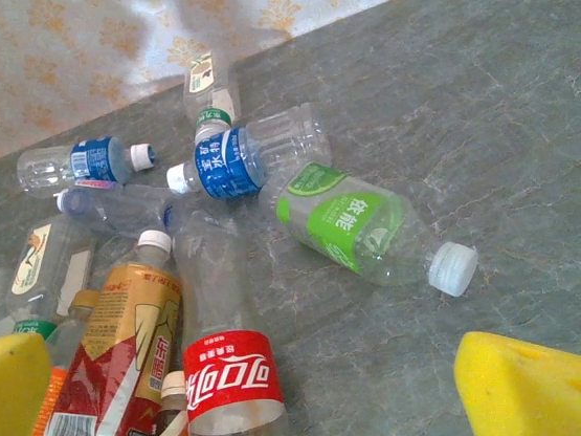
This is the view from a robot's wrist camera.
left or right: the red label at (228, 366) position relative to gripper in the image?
left

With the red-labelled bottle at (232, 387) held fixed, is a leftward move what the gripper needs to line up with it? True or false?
true

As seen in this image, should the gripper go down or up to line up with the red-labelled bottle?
down

